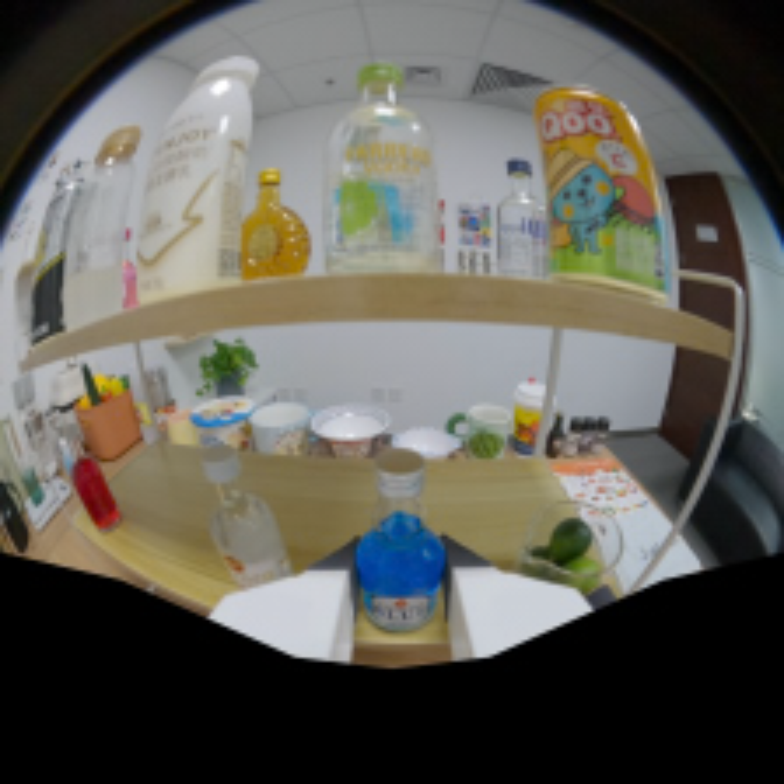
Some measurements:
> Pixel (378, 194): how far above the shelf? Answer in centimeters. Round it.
20 cm.
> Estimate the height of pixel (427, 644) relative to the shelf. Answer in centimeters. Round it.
0 cm.
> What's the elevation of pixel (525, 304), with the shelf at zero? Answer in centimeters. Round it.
16 cm.
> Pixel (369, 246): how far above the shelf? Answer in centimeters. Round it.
18 cm.
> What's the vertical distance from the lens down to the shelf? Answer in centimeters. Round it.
17 cm.
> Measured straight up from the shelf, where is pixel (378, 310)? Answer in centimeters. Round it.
16 cm.
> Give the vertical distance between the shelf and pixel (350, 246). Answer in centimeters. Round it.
18 cm.
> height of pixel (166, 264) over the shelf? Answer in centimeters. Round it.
18 cm.
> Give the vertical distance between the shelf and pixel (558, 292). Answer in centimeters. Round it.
17 cm.
